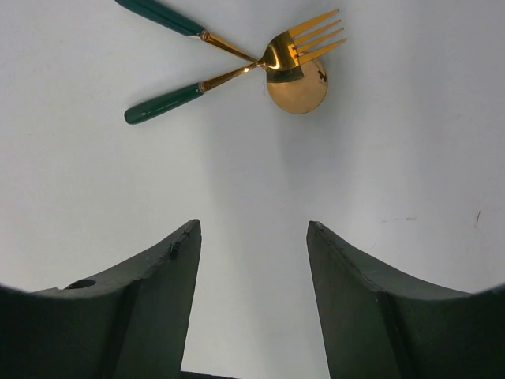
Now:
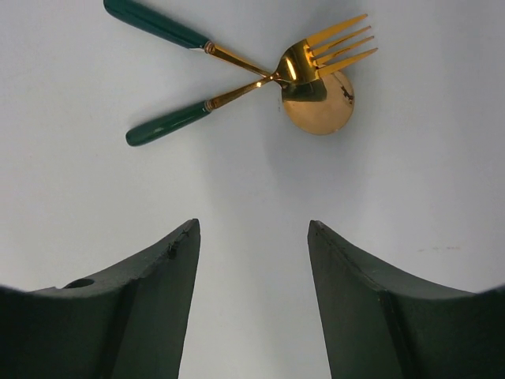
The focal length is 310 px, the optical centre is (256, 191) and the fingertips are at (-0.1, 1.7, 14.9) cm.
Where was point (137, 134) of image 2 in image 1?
[135, 113]
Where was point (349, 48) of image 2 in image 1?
[323, 39]
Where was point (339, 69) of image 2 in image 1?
[315, 57]
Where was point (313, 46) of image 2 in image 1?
[294, 36]
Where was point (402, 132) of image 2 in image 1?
[369, 113]
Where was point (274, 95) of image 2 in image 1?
[259, 79]
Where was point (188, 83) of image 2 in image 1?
[184, 67]
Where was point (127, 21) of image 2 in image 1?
[131, 9]
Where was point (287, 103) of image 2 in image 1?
[271, 86]
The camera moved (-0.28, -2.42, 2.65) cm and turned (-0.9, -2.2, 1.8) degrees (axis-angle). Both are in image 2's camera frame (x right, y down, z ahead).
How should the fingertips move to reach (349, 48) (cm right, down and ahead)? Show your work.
In image 1: (323, 39)
Lens distortion: small
Without the rotation = (323, 39) rotated by (0.9, 2.2, -1.8) degrees = (331, 29)
Parallax in y = 29 − 48 = -19 px
Pixels from centre = 29 − 191 = -162 px
Depth = (focal length × move down − pixels from centre × move ahead) / parallax = (310 × (-2.42) − (-162) × 2.65) / (-19) = (-750.2 − (-429.3)) / (-19) = -320.9 / (-19) = 16.9 cm
Right of the camera = (x − centre x) × depth / focal length = (349 − 256) × 16.9 / 310 = 5.1 cm
Down from the camera = (y − centre y) × depth / focal length = (48 − 191) × 16.9 / 310 = -7.8 cm
Offset = (right, down, depth) − fingertips = (5.1, -7.8, 16.9) − (-0.1, 1.7, 14.9) = (5.2, -9.5, 2.0) cm
Between the fingers? no
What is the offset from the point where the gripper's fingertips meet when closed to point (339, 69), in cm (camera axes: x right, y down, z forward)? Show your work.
In image 1: (315, 57)
Lens distortion: small
Without the rotation = (315, 57) rotated by (0.9, 2.2, -1.8) degrees = (323, 48)
Parallax in y = 48 − 69 = -21 px
Pixels from centre = 48 − 191 = -143 px
Depth = (focal length × move down − pixels from centre × move ahead) / parallax = (310 × (-2.42) − (-143) × 2.65) / (-21) = (-750.2 − (-378.95)) / (-21) = -371.25 / (-21) = 17.7 cm
Right of the camera = (x − centre x) × depth / focal length = (339 − 256) × 17.7 / 310 = 4.7 cm
Down from the camera = (y − centre y) × depth / focal length = (69 − 191) × 17.7 / 310 = -7.0 cm
Offset = (right, down, depth) − fingertips = (4.7, -7.0, 17.7) − (-0.1, 1.7, 14.9) = (4.8, -8.7, 2.8) cm
Between the fingers? no
